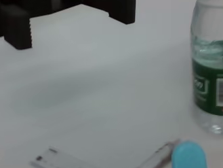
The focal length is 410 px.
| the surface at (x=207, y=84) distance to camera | 371 mm |
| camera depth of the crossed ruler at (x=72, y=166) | 399 mm |
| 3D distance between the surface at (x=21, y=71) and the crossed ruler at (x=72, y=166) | 205 mm |
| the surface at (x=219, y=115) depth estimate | 387 mm |
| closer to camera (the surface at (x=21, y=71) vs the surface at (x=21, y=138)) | the surface at (x=21, y=138) |
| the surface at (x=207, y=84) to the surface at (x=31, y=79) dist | 252 mm |
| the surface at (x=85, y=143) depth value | 425 mm |
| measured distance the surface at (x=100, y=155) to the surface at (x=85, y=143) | 26 mm |
